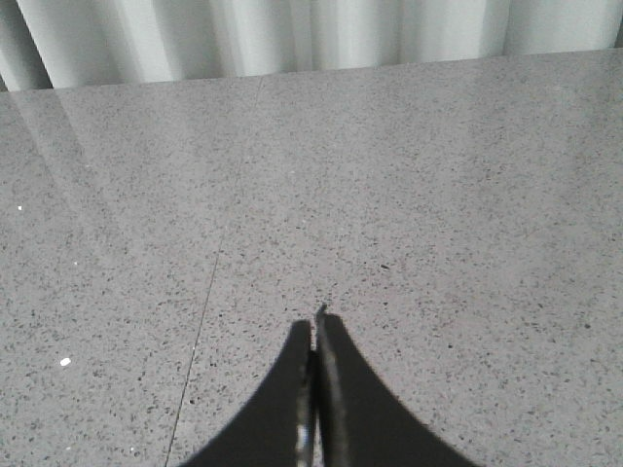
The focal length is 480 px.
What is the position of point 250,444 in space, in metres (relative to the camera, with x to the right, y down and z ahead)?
(-0.008, 0.030, 0.066)

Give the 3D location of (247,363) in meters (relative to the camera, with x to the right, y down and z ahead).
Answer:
(-0.036, 0.085, 0.289)

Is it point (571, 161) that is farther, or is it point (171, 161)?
point (171, 161)

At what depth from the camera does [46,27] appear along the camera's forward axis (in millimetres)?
590

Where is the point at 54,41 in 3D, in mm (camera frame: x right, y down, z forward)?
(-316, -225, 601)

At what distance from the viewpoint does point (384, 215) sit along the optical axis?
0.39 m

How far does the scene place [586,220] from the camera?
0.36 metres

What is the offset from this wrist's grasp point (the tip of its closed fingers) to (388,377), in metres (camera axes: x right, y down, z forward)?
(0.043, 0.057, 0.158)

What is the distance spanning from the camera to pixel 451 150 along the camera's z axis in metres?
0.45

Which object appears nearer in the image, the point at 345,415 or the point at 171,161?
the point at 345,415

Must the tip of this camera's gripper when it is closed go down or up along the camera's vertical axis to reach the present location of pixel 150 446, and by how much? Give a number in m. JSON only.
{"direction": "down", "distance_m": 0.086}

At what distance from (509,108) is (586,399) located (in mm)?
334

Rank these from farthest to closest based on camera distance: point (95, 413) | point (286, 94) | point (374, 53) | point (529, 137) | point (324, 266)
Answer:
point (374, 53) > point (286, 94) > point (529, 137) > point (324, 266) > point (95, 413)

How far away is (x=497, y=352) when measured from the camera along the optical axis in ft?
0.93

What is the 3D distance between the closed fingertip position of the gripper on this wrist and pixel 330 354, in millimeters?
24

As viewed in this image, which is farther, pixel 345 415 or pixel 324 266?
pixel 324 266

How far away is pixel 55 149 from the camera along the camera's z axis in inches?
20.29

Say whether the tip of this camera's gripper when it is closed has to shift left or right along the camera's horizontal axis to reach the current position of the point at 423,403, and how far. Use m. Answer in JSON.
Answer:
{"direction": "right", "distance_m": 0.060}

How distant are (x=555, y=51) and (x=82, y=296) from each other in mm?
613

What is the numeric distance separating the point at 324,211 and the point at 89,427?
22.3 centimetres

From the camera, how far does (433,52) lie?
0.63 metres

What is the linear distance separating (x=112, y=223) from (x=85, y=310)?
0.10 m

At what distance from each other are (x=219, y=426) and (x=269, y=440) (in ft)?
0.70

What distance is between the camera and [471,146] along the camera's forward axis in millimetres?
455

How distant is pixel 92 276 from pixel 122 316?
0.05 meters

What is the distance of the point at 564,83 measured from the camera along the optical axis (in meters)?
0.54

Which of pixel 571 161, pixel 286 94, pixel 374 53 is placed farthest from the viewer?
pixel 374 53
